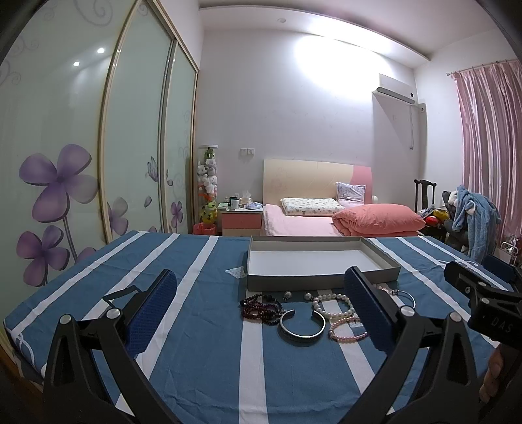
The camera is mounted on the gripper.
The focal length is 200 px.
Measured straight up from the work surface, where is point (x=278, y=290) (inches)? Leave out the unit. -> 0.0
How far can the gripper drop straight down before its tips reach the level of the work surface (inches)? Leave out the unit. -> 5.9
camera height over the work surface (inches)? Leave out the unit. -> 8.4
